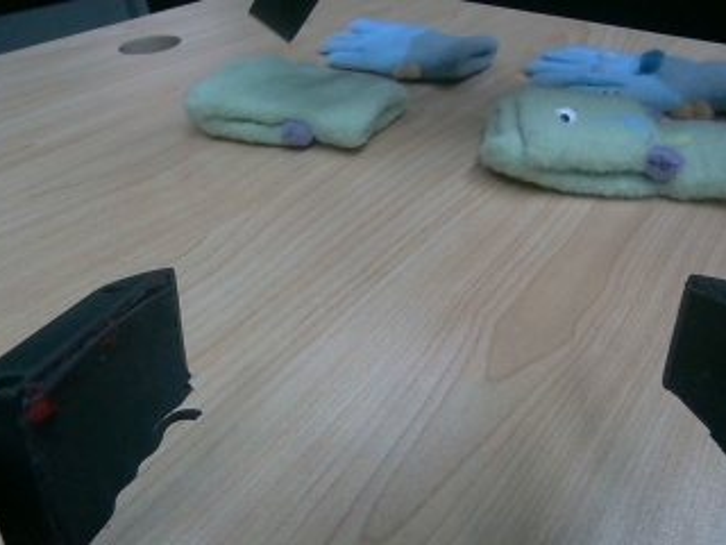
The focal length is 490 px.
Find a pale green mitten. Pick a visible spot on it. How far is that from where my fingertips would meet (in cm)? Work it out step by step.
Where the fingertips would meet: pixel (420, 305), depth ≈ 11.4 cm
Pale green mitten: pixel (273, 101), depth ≈ 26.0 cm
Forward = object depth - fingertip depth = 26.0 - 11.4 = 14.6 cm
Right of the fingertips ≈ -6.6 cm
Down from the fingertips ≈ -9.9 cm
Distance = sqrt(forward^2 + right^2 + down^2) = sqrt(14.6^2 + (-6.6)^2 + (-9.9)^2) = 18.8 cm
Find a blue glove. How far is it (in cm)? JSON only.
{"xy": [400, 51], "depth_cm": 34.1}
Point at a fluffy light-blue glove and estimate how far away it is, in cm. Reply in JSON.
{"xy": [688, 87], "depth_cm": 27.5}
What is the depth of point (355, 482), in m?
0.127
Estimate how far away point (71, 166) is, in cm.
25.6
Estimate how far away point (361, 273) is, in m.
0.187
